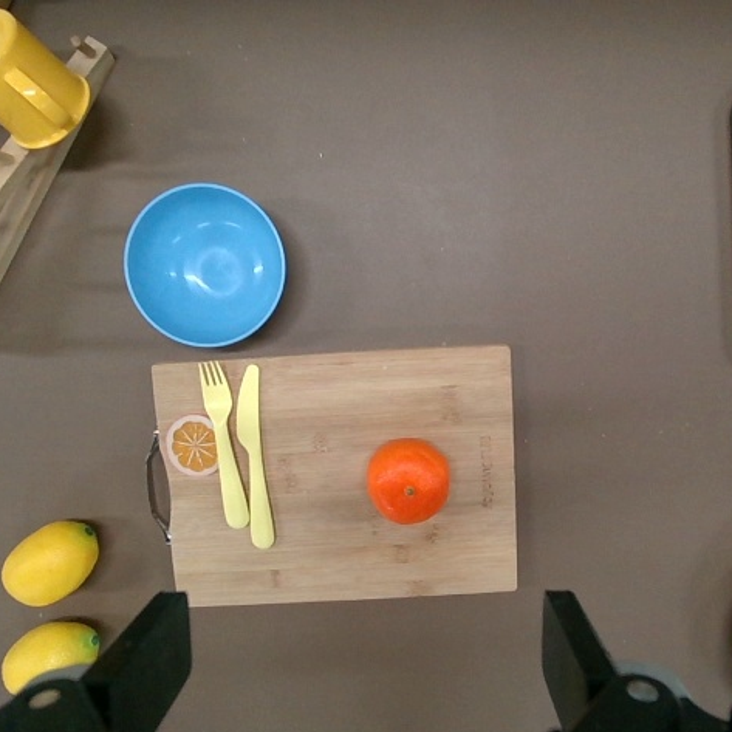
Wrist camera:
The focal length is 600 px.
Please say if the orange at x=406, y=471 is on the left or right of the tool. right
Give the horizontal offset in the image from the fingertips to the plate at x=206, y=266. 0.169 m to the left
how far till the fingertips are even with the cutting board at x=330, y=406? 0.390 m
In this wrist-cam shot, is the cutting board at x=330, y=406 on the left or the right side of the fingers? left
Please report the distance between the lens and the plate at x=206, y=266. 0.536 m
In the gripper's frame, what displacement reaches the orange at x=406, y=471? 0.010 m to the right, 0.046 m down and 0.338 m forward
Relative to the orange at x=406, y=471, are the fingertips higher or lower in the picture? lower
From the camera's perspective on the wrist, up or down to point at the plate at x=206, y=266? up
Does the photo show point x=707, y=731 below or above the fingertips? below
